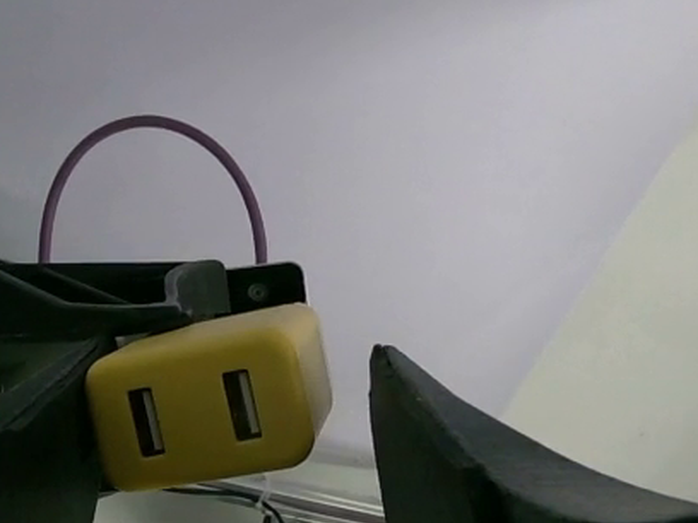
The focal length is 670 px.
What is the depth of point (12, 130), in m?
0.611
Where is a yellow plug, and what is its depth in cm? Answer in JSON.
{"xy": [212, 399], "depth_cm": 11.7}
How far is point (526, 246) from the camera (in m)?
0.711
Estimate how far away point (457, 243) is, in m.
0.701
